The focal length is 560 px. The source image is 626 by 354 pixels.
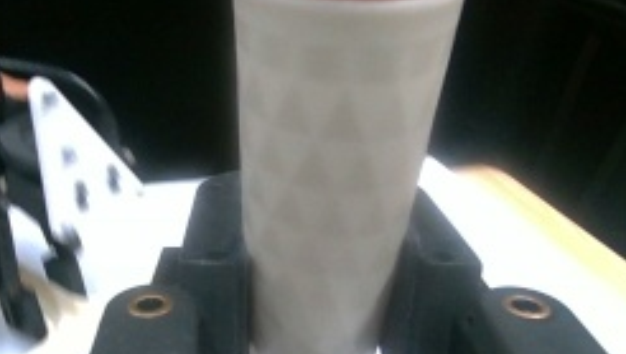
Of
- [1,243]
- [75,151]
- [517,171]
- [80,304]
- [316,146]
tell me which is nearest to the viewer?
[316,146]

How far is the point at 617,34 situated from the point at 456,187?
3.011 ft

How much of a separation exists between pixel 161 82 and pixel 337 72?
988 mm

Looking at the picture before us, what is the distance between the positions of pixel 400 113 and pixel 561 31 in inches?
55.68

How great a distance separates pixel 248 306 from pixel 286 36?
4.5 cm

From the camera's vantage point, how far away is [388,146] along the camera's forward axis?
68 millimetres

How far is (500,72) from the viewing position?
140.0 centimetres

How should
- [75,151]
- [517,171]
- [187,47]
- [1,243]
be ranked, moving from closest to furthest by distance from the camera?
[75,151] → [1,243] → [187,47] → [517,171]

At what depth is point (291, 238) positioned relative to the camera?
7.5 cm

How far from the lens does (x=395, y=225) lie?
78mm

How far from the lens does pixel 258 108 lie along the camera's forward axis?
6.8cm

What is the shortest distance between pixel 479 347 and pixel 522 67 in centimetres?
142.0

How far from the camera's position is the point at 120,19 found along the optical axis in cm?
92.7

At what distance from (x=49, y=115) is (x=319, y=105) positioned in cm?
18.6

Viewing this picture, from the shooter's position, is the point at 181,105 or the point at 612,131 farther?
the point at 612,131

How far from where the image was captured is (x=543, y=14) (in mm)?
1318

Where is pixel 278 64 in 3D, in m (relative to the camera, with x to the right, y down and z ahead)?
(-0.004, -0.013, 0.063)

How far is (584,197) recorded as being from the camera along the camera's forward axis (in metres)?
1.40

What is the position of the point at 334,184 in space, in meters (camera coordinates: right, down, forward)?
(0.003, 0.001, 0.070)

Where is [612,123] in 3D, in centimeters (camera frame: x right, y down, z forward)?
(66.8, -11.8, 131.5)

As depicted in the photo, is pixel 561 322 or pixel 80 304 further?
pixel 80 304

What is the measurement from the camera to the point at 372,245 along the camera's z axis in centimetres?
7.6

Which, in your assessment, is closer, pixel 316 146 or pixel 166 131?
pixel 316 146
